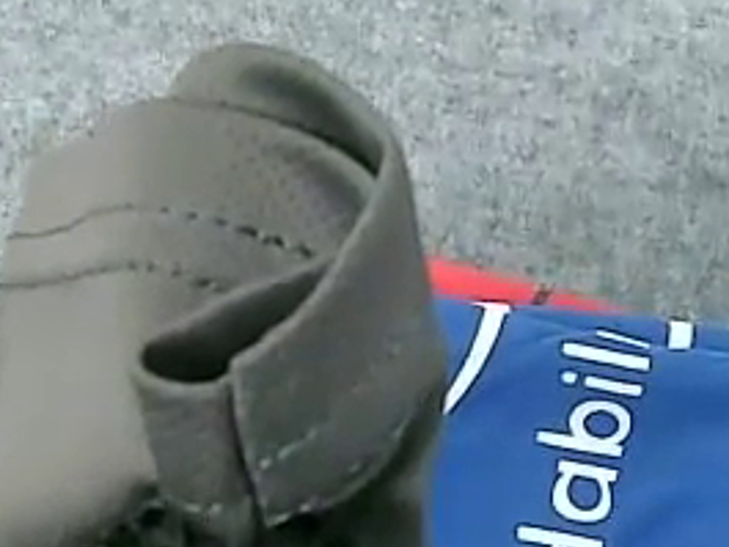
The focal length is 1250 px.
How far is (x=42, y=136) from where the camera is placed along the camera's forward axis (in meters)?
0.322

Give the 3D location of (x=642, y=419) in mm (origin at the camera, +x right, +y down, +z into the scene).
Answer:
(61, 32, 276)

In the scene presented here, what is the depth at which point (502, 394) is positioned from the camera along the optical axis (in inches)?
10.93

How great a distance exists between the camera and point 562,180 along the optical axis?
1.097 feet

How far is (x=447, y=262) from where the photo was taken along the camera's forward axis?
31.0cm

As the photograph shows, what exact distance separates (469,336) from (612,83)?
100mm

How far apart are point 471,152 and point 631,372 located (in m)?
0.085

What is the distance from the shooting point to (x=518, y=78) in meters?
0.339

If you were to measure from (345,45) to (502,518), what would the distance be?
0.441 feet

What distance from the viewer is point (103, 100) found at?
0.326 metres

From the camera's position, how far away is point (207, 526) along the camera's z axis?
0.415ft

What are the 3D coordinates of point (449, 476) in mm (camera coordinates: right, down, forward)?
(19, 46, 277)

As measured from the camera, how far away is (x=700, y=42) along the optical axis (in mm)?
346
